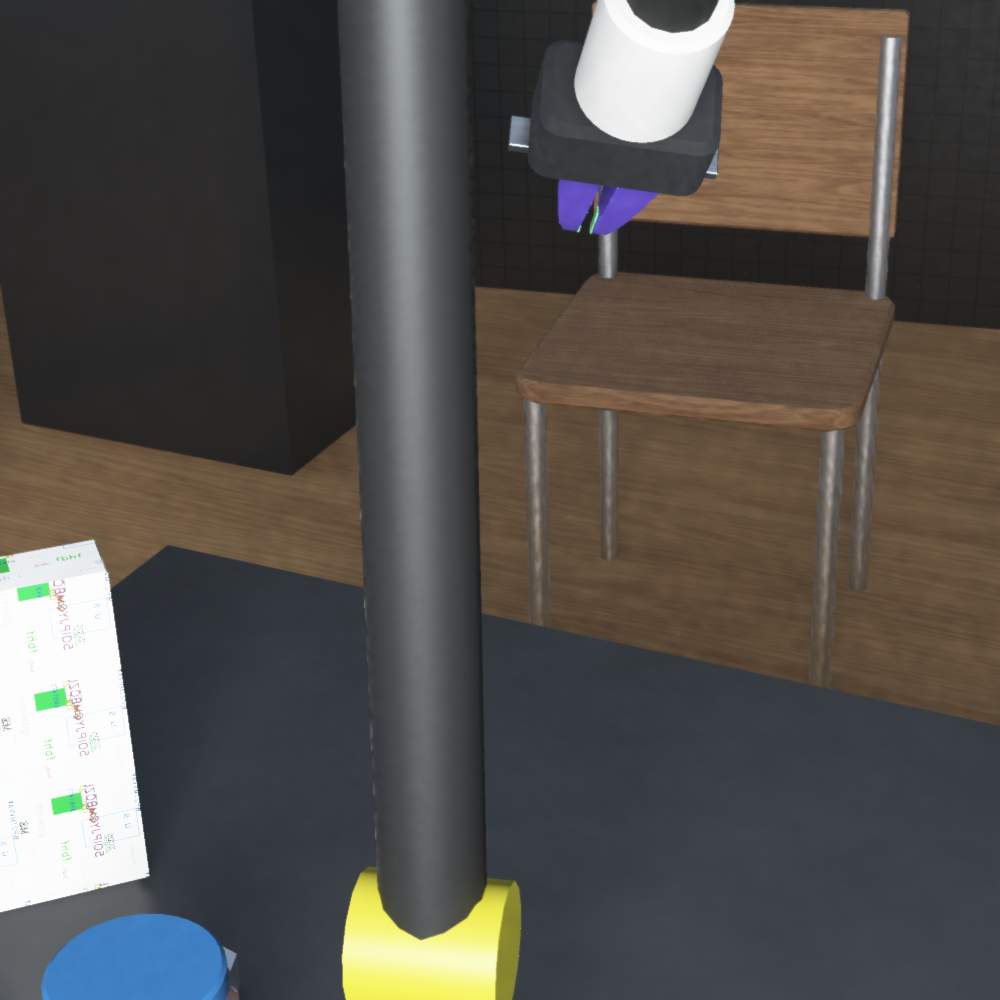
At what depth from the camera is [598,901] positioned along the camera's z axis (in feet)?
3.394

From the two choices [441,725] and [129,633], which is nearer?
[441,725]

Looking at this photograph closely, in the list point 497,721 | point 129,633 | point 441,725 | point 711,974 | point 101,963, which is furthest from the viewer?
point 129,633

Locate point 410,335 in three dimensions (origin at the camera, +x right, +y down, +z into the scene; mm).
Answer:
(-29, -52, 621)

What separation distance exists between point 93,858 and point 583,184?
44.5 centimetres

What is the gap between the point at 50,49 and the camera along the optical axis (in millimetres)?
3123

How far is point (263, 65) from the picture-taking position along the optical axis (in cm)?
298.1

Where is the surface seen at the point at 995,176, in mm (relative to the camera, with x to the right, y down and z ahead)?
(927, -605, 3642)

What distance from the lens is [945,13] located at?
3.538 m

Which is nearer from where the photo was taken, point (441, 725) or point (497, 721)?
point (441, 725)

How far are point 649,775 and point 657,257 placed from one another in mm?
2863

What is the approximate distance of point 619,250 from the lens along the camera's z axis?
3.933 metres

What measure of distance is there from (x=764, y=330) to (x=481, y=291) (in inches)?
59.69

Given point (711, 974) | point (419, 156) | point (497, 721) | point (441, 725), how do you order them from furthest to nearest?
point (497, 721) → point (711, 974) → point (441, 725) → point (419, 156)

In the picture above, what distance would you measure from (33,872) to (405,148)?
0.578m

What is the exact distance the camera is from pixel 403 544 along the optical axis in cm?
64.9

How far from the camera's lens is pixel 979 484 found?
10.443ft

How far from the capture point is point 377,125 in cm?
59.7

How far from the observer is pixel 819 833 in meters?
1.082

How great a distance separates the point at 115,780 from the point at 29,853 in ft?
0.196

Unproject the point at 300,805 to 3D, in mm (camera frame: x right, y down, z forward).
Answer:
(-115, 176, 1119)

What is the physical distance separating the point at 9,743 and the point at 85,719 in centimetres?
4.0

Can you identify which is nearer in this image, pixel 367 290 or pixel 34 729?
pixel 367 290
